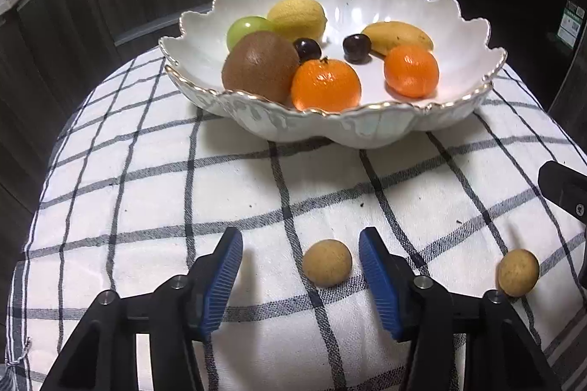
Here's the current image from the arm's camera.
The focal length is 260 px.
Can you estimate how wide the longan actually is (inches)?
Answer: 0.9 inches
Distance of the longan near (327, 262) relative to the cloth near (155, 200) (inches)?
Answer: 4.8 inches
